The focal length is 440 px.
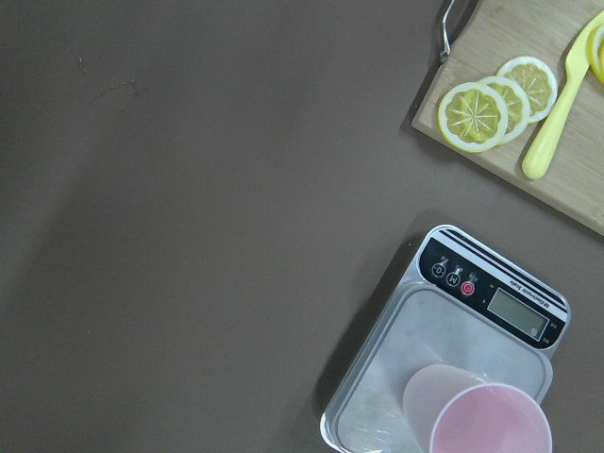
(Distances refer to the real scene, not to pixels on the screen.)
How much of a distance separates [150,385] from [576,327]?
14.75 inches

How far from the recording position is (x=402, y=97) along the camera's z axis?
1.260ft

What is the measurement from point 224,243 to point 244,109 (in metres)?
0.114

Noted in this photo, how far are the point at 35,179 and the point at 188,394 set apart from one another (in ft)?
0.695

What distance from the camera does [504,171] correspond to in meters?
0.376

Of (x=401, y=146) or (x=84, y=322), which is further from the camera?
(x=401, y=146)

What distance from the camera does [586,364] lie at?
1.300 ft

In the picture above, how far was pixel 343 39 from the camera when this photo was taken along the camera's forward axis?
380 millimetres

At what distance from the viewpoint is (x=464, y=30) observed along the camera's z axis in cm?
37.7

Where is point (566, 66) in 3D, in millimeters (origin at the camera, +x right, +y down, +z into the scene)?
(228, -141, 378)

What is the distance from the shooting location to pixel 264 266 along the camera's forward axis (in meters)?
0.367

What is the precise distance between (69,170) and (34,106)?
0.058 metres

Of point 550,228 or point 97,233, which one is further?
point 550,228

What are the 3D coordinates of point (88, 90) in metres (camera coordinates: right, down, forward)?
(-0.174, -0.113, 0.356)

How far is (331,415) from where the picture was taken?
0.337 metres

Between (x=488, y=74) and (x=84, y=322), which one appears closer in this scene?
(x=84, y=322)

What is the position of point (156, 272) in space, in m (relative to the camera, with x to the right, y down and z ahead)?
(-0.119, 0.035, 0.358)

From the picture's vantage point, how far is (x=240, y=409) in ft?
1.186

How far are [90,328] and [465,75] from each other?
373 mm

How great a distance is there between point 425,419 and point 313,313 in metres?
0.127

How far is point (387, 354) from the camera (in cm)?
33.9
